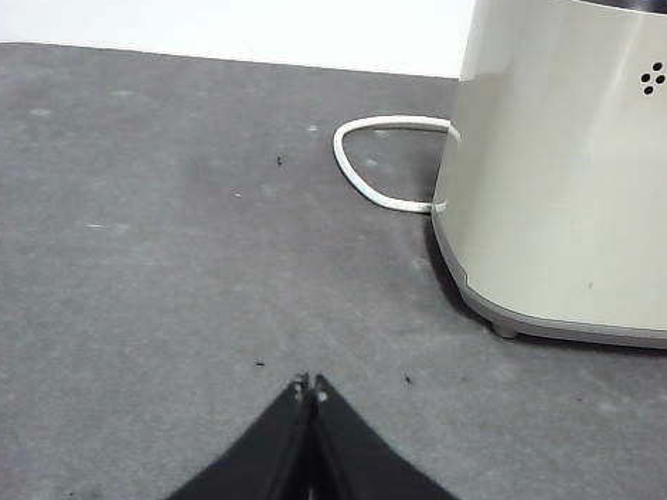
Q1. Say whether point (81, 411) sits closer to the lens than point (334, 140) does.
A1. yes

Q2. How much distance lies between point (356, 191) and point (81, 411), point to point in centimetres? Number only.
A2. 27.7

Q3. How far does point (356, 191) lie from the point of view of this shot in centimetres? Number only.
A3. 49.6

